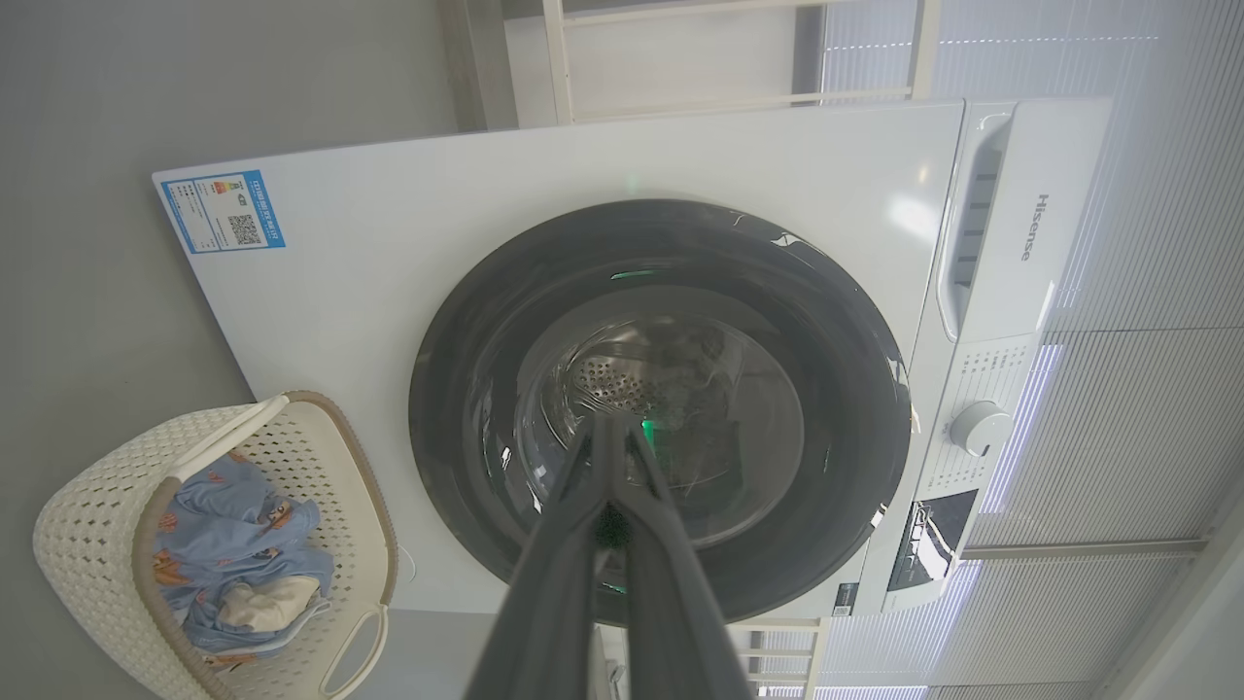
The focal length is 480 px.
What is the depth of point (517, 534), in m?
0.537
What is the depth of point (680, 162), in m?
0.392
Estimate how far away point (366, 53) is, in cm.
78.5
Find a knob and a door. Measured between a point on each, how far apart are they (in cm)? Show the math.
Knob: at (981, 428), depth ≈ 48.6 cm
Door: at (456, 388), depth ≈ 46.7 cm
Difference across the image ≈ 53.7 cm
Depth difference = 48.6 − 46.7 = 1.9 cm
Distance = √(difference across the image² + depth difference²) = √(53.7² + 1.9²) = 53.7 cm
